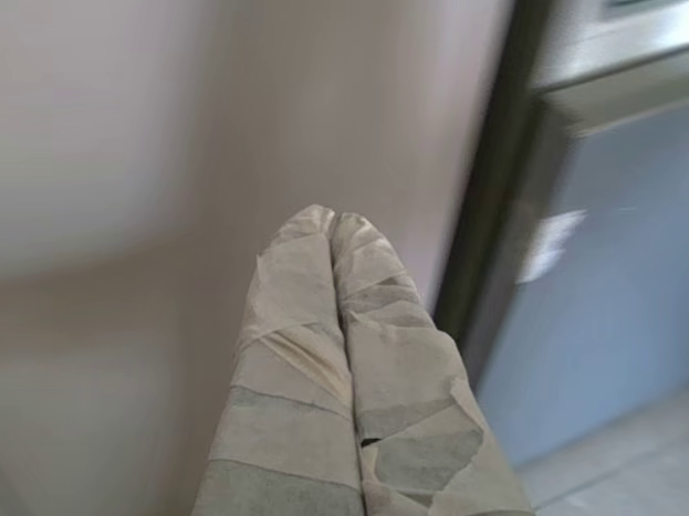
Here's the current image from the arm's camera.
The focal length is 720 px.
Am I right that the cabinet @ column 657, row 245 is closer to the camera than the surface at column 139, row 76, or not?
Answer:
no
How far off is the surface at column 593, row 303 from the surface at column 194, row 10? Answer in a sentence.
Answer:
I get 618 mm.
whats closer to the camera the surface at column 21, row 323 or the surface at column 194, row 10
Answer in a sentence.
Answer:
I'd say the surface at column 194, row 10.
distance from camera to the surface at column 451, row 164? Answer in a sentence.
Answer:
The surface at column 451, row 164 sits about 705 mm away.
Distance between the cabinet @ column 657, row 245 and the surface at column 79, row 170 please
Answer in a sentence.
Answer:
The distance is about 644 mm.
